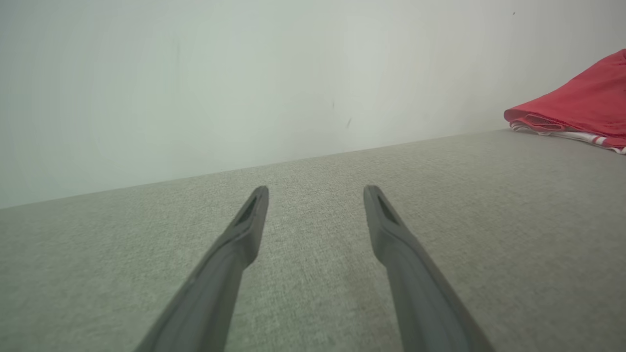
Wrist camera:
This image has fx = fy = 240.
1. Nearer to camera: point (478, 98), or point (79, 185)?
Point (79, 185)
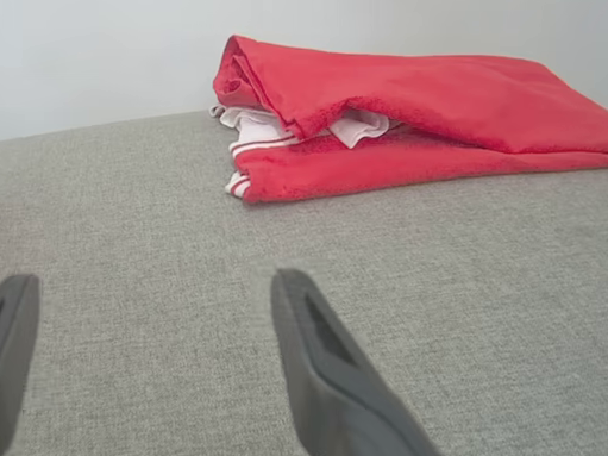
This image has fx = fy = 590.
2. Nearer to camera: point (481, 181), or point (356, 305)?
Point (356, 305)
